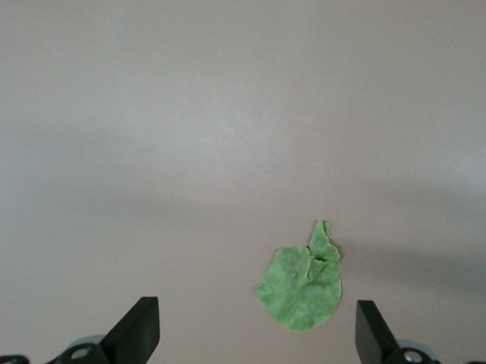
[INFO] fingertips → the wrinkled green lettuce: 27.7cm
